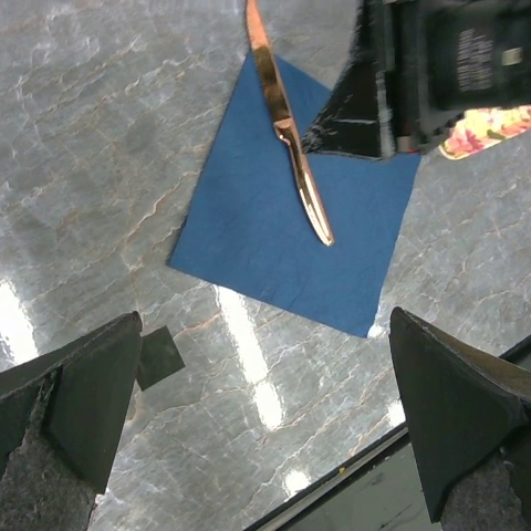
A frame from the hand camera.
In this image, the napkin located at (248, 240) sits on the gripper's left.
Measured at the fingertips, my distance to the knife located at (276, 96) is 26.6cm.
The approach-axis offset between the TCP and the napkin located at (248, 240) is 16.4cm.
